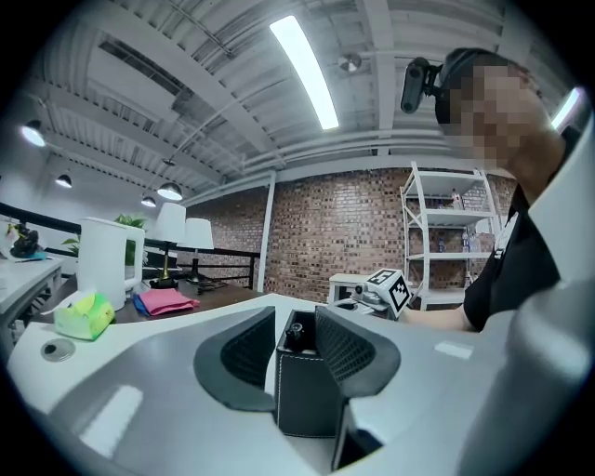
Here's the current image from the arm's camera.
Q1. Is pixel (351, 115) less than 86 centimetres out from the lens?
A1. no

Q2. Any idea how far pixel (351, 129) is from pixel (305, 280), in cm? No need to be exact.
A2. 253 centimetres

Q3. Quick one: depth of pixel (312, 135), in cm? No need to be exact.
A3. 205 centimetres

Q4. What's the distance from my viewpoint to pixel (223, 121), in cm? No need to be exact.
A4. 177 centimetres

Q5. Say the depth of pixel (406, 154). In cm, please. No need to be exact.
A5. 177 centimetres

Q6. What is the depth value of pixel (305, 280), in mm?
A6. 2186 millimetres

